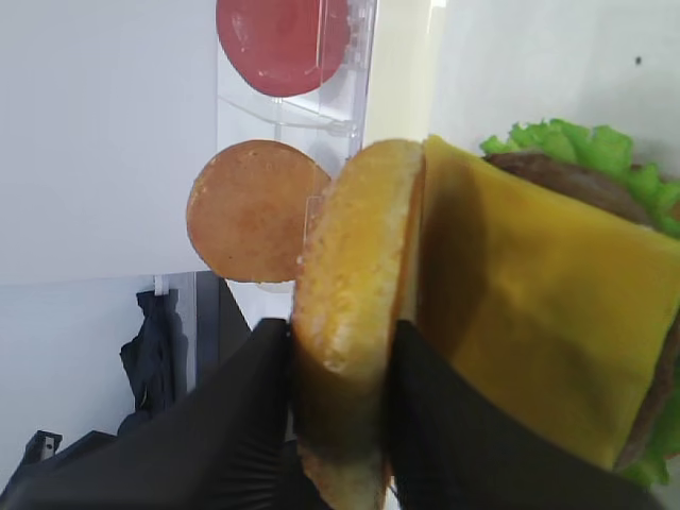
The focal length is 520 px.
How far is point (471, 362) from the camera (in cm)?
15.4
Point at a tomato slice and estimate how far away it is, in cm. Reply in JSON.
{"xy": [281, 43], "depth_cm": 30.5}
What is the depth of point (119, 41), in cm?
67.0
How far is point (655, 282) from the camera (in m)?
0.102
